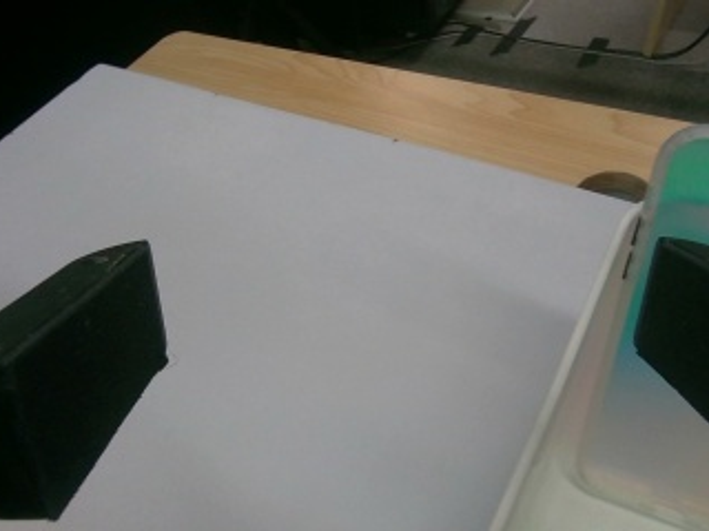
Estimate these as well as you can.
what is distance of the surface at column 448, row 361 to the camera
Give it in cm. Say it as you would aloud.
twenty-five centimetres
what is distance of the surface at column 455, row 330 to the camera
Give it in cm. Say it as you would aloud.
twenty-six centimetres
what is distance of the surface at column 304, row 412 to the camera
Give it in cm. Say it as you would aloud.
twenty-five centimetres
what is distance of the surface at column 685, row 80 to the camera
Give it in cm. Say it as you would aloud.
one hundred twenty-two centimetres
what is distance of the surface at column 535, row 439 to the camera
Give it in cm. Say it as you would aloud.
thirteen centimetres
